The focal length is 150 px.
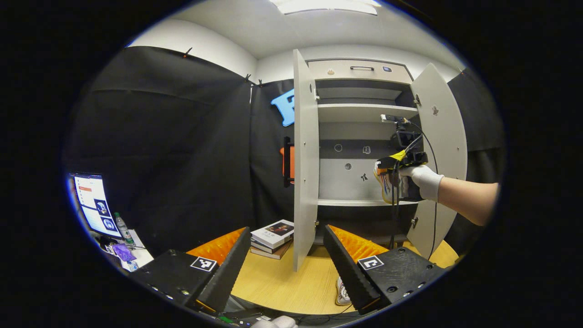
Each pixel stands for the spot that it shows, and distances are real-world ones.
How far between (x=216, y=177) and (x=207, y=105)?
1.604ft

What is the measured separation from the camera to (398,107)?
1.446ft

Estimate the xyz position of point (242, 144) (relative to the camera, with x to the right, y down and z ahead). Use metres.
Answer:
(-0.340, -0.169, 0.992)

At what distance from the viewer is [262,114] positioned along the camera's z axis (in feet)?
3.50

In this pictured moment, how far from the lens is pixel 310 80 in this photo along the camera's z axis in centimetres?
46.7

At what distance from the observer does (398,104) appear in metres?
0.59

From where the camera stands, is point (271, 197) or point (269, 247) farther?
point (271, 197)

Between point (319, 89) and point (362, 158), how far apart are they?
465 millimetres

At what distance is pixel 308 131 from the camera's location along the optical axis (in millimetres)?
380

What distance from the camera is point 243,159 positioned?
99.3 cm

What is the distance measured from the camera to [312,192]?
0.43m

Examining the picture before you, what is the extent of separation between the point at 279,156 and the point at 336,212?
0.57 m

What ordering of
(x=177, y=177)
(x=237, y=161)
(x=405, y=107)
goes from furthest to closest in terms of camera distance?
(x=237, y=161), (x=177, y=177), (x=405, y=107)

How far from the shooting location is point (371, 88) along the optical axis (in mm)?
558

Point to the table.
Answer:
(282,282)

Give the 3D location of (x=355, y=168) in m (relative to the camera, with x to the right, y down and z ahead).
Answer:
(0.340, 0.019, 0.710)

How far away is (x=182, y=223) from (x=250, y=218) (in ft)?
1.78

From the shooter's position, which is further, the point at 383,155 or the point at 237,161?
the point at 237,161
